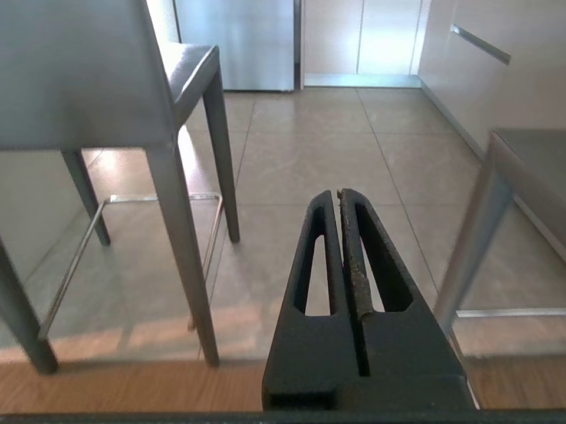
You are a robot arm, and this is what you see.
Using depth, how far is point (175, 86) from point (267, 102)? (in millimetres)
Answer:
1625 millimeters
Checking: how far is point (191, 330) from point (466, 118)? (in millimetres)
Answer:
1416 millimeters
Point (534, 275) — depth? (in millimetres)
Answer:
1029 millimeters
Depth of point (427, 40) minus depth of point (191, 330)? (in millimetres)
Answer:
1159 millimeters
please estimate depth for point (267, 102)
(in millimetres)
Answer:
2184 millimeters
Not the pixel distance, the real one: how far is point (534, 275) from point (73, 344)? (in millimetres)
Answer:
1222 millimeters
